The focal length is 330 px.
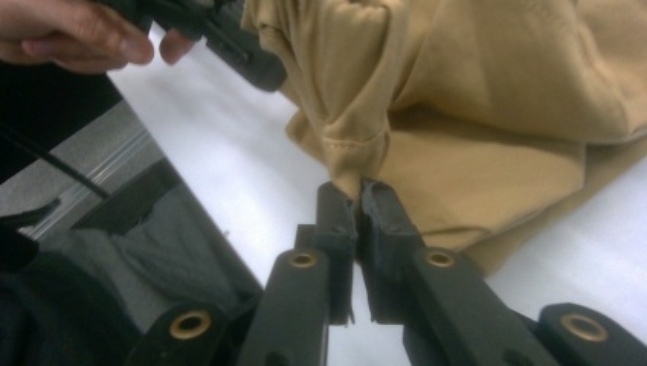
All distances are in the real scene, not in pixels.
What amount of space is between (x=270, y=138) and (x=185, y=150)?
0.207 feet

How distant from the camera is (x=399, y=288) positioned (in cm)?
7.4

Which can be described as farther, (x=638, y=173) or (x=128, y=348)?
(x=128, y=348)

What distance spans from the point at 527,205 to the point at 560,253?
0.038 metres

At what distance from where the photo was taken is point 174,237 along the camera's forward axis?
0.317 meters

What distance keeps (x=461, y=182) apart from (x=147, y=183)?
1.164ft

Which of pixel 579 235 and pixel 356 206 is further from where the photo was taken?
pixel 579 235

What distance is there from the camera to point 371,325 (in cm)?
14.0

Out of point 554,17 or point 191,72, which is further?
point 191,72

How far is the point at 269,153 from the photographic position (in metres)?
0.198

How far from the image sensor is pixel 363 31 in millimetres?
81

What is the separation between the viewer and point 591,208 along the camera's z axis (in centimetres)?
13.9

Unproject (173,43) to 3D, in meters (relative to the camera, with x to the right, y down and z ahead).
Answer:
(-0.079, -0.073, 0.173)

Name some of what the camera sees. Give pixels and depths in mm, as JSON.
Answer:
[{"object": "cloth", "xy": [472, 98], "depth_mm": 141}]

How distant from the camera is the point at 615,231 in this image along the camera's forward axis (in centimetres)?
13.2

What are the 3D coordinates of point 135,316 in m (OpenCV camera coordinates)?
(-0.149, 0.106, 0.262)

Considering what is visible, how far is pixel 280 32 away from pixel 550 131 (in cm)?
11.7

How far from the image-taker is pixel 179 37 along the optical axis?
0.170m
